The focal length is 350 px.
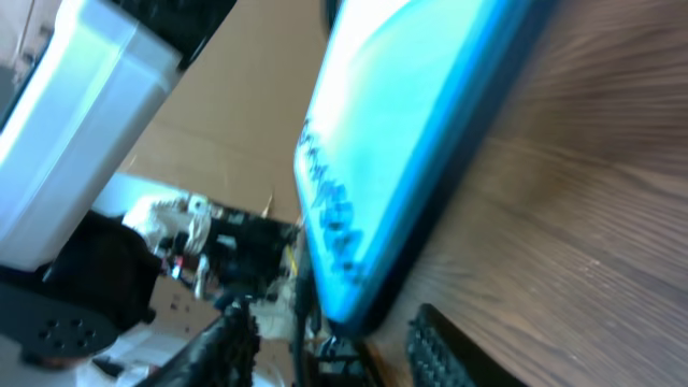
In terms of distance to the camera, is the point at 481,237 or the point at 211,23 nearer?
the point at 211,23

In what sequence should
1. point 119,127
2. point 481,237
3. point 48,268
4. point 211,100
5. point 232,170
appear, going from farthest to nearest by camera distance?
point 232,170 > point 211,100 > point 481,237 > point 48,268 > point 119,127

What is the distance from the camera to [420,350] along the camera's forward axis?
0.089 metres

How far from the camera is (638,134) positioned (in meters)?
0.291

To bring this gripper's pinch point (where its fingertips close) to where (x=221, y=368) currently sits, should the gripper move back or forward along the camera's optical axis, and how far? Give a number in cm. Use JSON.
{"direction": "back", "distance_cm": 2.9}

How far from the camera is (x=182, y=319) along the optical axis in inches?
13.71

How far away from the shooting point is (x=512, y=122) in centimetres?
41.7

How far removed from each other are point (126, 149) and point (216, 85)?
646mm

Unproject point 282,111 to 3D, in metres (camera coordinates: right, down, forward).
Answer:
(-0.150, -0.208, 0.896)

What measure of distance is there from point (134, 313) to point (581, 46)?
1.687ft

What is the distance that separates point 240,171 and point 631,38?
801 millimetres

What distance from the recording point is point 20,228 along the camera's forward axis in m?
0.243

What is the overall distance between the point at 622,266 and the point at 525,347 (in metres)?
0.114

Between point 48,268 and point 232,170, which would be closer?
point 48,268

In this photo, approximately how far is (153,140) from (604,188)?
2.860 ft

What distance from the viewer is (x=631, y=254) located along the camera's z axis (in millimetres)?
271

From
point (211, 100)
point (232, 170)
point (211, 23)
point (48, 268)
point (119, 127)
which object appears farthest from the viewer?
point (232, 170)

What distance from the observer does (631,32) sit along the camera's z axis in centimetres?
32.0

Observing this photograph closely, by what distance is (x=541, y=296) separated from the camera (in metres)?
0.326

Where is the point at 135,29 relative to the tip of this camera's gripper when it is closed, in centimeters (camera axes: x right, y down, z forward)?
(-12.2, -13.2, 11.1)

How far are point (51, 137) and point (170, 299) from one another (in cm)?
19.0

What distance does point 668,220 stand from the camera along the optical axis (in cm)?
25.7

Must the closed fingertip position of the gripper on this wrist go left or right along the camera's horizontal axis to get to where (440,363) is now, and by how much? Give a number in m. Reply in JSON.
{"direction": "right", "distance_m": 0.021}

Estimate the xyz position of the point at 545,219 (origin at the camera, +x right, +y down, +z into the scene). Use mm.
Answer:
(203, 27, 344)

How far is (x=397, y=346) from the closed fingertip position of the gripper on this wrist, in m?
0.439

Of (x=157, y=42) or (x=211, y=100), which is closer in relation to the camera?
(x=157, y=42)

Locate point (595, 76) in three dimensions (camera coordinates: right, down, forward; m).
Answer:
(0.250, -0.113, 0.339)
